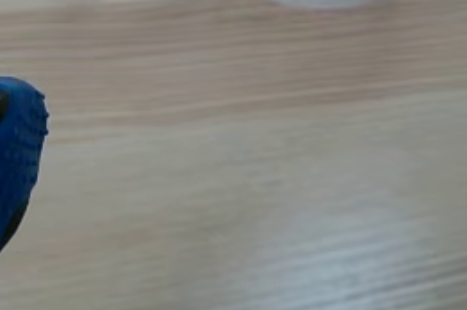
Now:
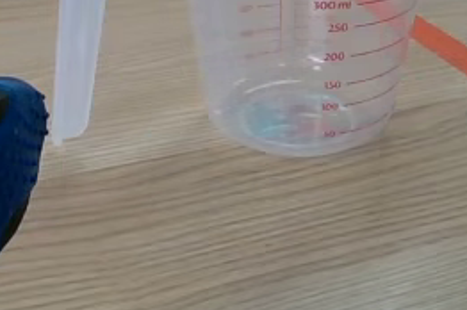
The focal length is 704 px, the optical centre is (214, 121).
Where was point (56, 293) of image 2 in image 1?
[69, 97]
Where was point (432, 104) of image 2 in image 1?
out of view
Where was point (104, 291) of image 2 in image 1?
[113, 100]
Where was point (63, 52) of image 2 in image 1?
out of view
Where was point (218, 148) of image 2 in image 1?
out of view
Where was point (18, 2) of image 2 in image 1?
out of view
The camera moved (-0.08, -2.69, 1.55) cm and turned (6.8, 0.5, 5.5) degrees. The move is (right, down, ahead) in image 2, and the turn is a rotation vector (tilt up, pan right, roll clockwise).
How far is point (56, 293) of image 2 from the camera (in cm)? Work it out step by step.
Same point in image 1: (69, 97)
Lens distortion: small
With the camera's turn undone = (69, 97) rotated by (-6.8, -0.5, -5.5) degrees = (64, 195)
Shift in y = 195 - 293 = -98 px
Pixels from centre = 195 - 121 = 74 px
Depth = (focal length * move down - pixels from centre * move ahead) / shift = (704 * (-2.69) - 74 * 1.55) / (-98) = (-1893.76 - 114.7) / (-98) = -2008.46 / (-98) = 20.5 cm
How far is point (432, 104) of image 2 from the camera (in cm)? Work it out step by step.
Same point in image 1: out of view, so can't triangulate
Depth ~ 30.1 cm
